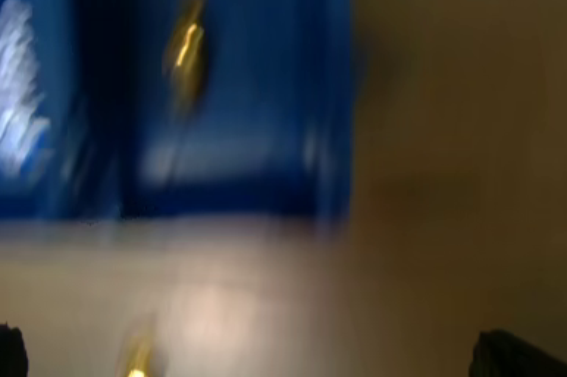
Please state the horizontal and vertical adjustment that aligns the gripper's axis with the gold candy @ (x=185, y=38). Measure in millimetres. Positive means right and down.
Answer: -36, -25
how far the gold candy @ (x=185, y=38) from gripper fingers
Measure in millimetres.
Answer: 168
